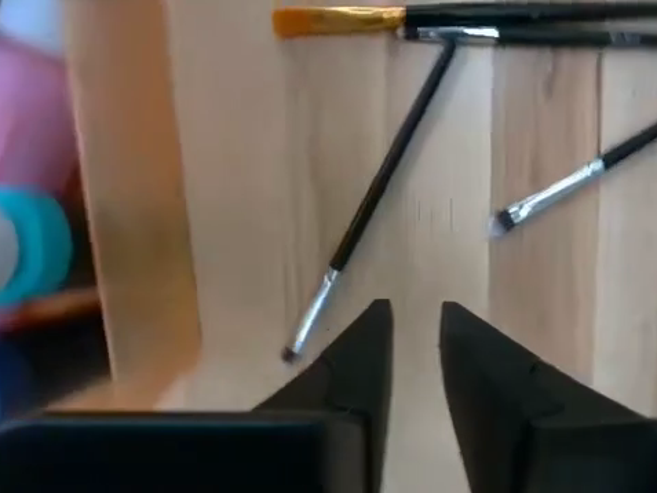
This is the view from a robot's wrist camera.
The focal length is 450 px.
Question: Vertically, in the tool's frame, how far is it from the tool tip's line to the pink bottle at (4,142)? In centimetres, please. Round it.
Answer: Up by 4 centimeters.

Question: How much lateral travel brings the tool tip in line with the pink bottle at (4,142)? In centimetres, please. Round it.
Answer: Left by 14 centimeters.

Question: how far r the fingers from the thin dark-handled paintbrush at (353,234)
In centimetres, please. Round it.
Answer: Roughly 9 centimeters.

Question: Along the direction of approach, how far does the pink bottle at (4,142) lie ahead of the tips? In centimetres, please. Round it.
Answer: Roughly 6 centimeters.

